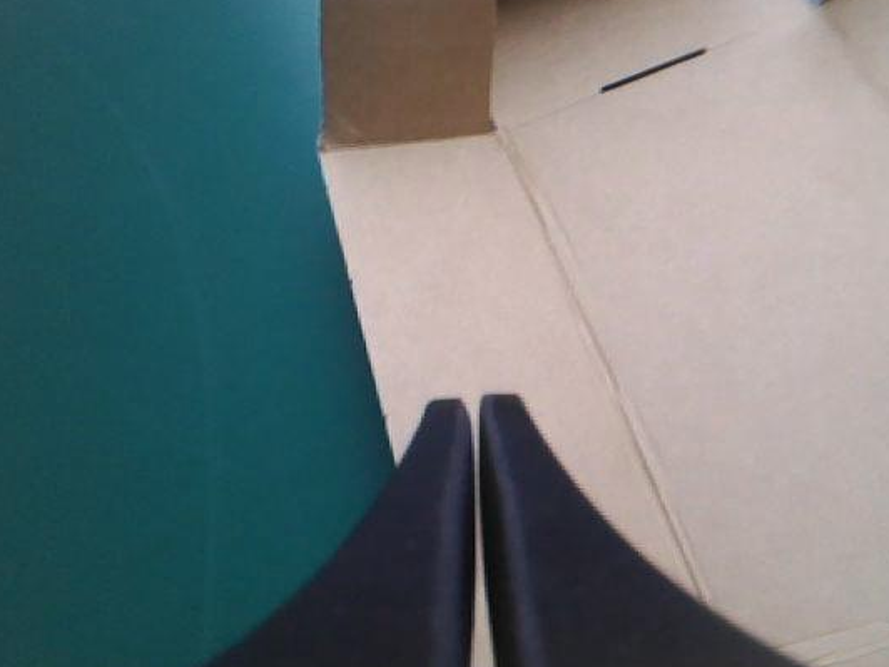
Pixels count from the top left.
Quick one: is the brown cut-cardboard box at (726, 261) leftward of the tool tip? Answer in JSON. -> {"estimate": false}
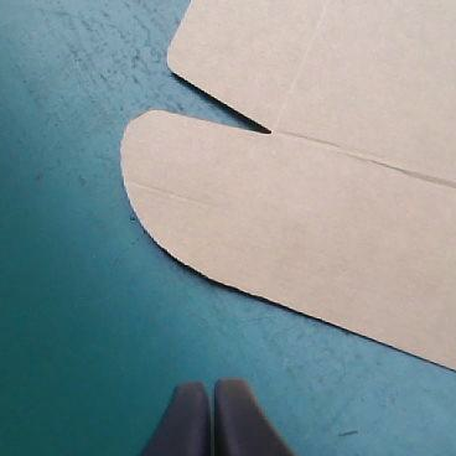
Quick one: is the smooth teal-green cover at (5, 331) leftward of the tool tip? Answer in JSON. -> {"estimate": true}
